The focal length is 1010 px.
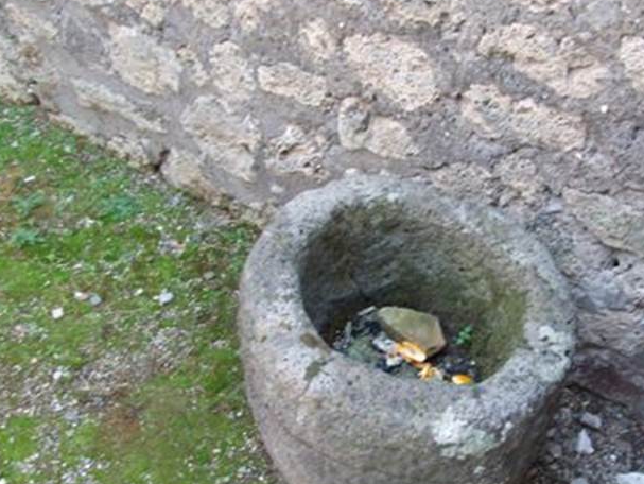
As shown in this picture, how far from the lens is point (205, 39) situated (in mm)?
2895

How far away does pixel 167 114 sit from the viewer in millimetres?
3179

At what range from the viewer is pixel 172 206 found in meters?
3.25

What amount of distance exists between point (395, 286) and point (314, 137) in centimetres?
50

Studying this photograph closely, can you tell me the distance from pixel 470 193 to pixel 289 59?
61cm

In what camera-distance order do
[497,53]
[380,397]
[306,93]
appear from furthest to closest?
[306,93] > [497,53] > [380,397]

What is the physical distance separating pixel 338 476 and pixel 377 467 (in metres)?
0.11

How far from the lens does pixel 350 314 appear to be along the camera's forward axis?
262cm

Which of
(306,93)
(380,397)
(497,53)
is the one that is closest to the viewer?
(380,397)

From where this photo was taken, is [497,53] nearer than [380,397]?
No

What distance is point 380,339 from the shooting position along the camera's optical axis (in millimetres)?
2567

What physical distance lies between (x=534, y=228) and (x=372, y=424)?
31.4 inches

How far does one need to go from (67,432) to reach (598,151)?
149cm

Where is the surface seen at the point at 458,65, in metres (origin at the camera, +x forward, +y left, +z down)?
(2.40, -0.33, -0.42)

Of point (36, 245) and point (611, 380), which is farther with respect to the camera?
point (36, 245)

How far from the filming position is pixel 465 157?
2522 millimetres

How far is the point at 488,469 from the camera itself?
201 centimetres

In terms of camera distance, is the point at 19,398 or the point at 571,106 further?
the point at 19,398

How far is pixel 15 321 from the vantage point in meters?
2.89

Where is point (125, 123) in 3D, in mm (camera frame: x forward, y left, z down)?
(3334, 630, -380)

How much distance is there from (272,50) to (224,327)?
2.54 ft

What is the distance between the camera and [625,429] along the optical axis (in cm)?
256

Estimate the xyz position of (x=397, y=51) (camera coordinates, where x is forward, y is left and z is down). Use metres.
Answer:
(2.48, -0.19, -0.47)
